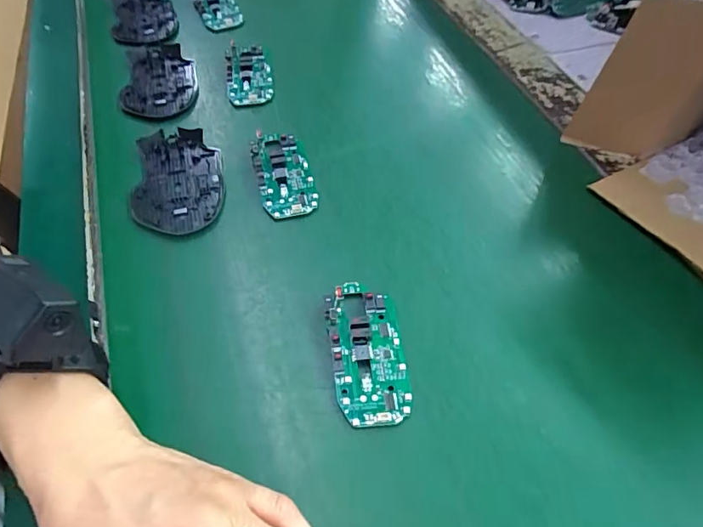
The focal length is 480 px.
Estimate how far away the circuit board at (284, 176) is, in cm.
38.7
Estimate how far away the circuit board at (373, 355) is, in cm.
30.1
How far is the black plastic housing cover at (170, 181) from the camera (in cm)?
39.7
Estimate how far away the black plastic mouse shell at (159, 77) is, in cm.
47.1
